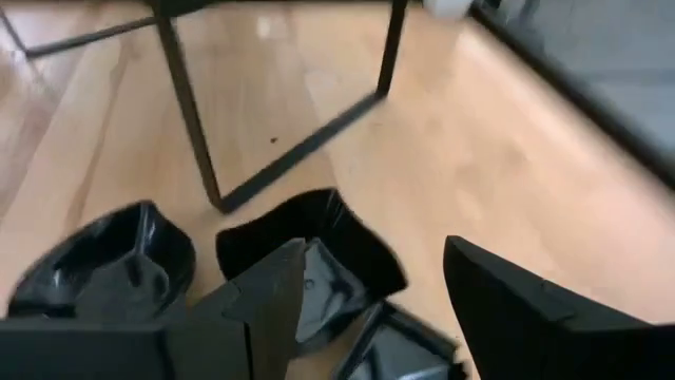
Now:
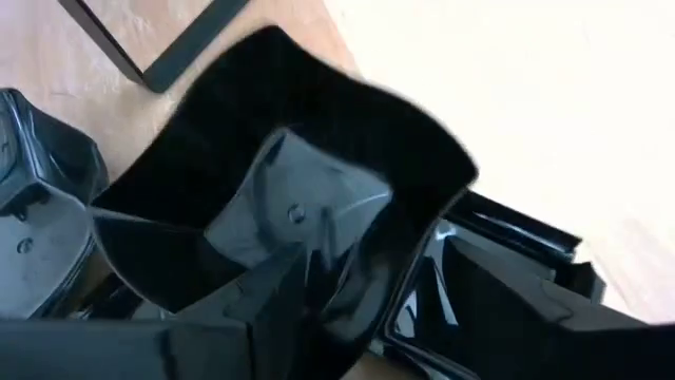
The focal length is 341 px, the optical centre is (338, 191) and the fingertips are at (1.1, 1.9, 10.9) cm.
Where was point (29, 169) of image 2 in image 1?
[140, 246]
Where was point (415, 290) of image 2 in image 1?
[360, 368]
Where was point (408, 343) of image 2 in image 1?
out of view
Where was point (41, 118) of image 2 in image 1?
[159, 222]
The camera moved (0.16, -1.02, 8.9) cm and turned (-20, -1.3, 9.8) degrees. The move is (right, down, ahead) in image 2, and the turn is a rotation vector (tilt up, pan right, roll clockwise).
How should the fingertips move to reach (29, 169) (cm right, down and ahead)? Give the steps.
Match in image 1: (140, 246)
Lens distortion: small
With the camera's turn undone = (140, 246) rotated by (20, 1.3, -9.8) degrees = (154, 158)
Parallax in x = 154 - 29 = 125 px
Pixels from centre = 154 - 338 = -184 px
Depth = (focal length × move right - pixels from centre × move ahead) / parallax = (341 × 0.16 - (-184) × 8.9) / 125 = (54.56 - (-1637.6)) / 125 = 1692.16 / 125 = 13.5 cm
Right of the camera ≈ -12.5 cm
Down from the camera ≈ -0.9 cm
From the fingertips = (right, down, depth) - fingertips = (-12.5, -0.9, 13.5) - (1.1, 1.9, 10.9) = (-13.6, -2.8, 2.6) cm
Between the fingers? no
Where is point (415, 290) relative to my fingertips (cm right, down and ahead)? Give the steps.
Match in image 1: (360, 368)
Lens distortion: small
With the camera's turn undone = (360, 368) rotated by (20, 1.3, -9.8) degrees = (382, 230)
Parallax in y = 230 - 290 = -60 px
Pixels from centre = 230 - 191 = 39 px
Depth = (focal length × move down - pixels from centre × move ahead) / parallax = (341 × (-1.02) - 39 × 8.9) / (-60) = (-347.82 - 347.1) / (-60) = -694.92 / (-60) = 11.6 cm
Right of the camera = (x - centre x) × depth / focal length = (415 - 338) × 11.6 / 341 = 2.6 cm
Down from the camera = (y - centre y) × depth / focal length = (290 - 191) × 11.6 / 341 = 3.4 cm
From the fingertips = (right, down, depth) - fingertips = (2.6, 3.4, 11.6) - (1.1, 1.9, 10.9) = (1.5, 1.5, 0.7) cm
Between the fingers? maybe
